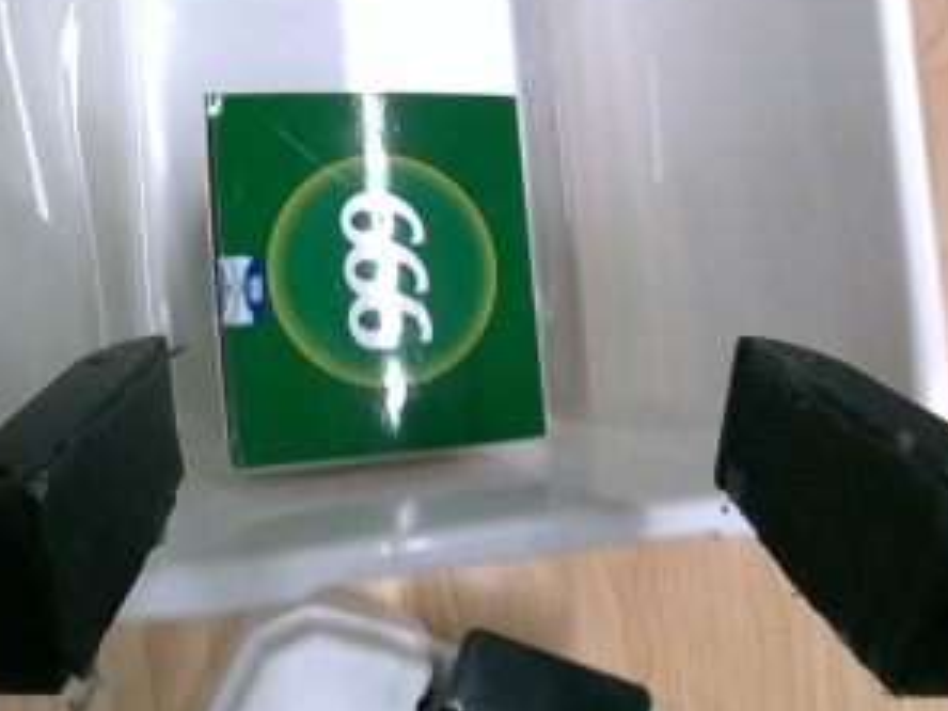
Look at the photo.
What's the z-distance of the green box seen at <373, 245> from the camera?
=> It's 0.16m away.
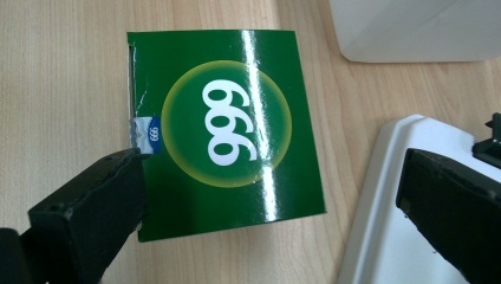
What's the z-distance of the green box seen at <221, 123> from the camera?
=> It's 0.11m away.
